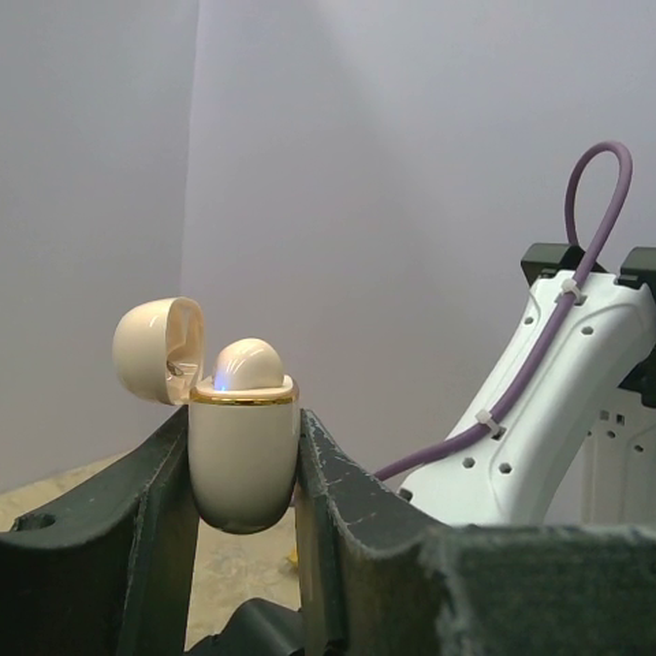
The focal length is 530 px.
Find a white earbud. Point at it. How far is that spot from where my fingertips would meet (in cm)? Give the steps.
Where the fingertips would meet: at (248, 420), depth: about 14.8 cm
White earbud: at (243, 416), depth: about 10.4 cm
Ahead = object depth - fingertip depth = 10.4 - 14.8 = -4.4 cm
Right of the fingertips: about 0.2 cm
Down from the fingertips: about -0.8 cm
Distance = sqrt(ahead^2 + right^2 + down^2) = sqrt((-4.4)^2 + 0.2^2 + (-0.8)^2) = 4.5 cm
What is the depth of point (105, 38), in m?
0.830
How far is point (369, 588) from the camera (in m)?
0.047
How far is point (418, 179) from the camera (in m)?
0.788
